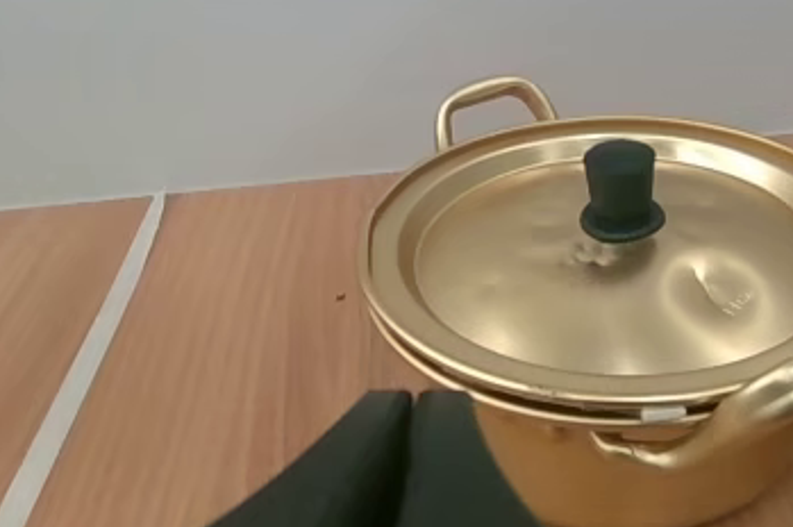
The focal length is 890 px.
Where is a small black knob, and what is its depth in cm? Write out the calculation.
Position in the image: (621, 189)
Endpoints: (621, 139), (621, 241)
Apparent span = 241 - 139 = 102 px
Real span ~ 3.2 cm
Depth = focal length * real span / apparent span = 890 * 3.2 / 102 = 27.9 cm
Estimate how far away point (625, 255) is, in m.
0.274
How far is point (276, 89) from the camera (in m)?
0.467
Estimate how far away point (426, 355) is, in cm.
24.3
